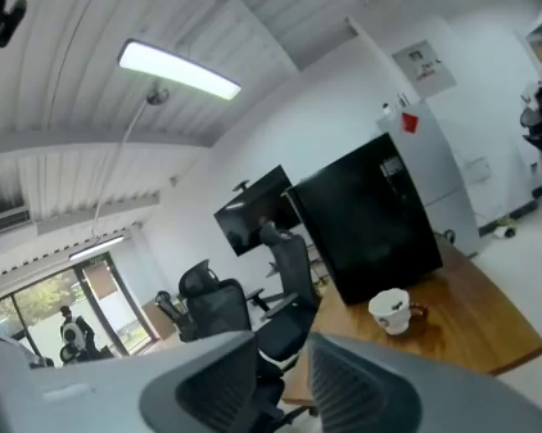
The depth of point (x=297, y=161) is 91.9 in.
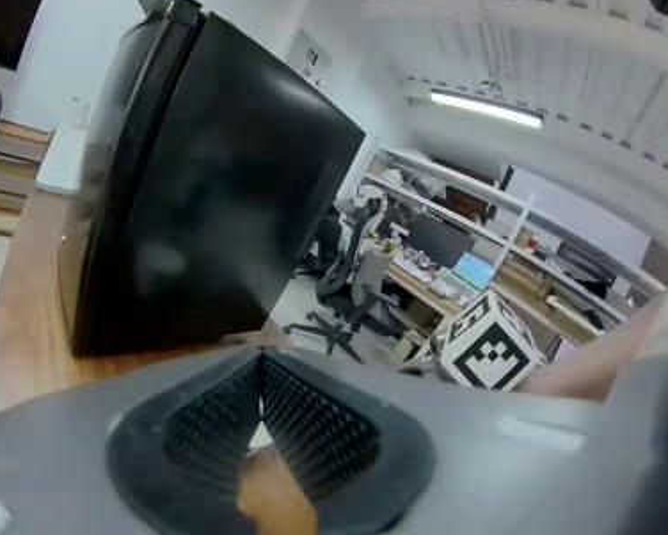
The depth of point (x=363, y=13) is 76.3 in.
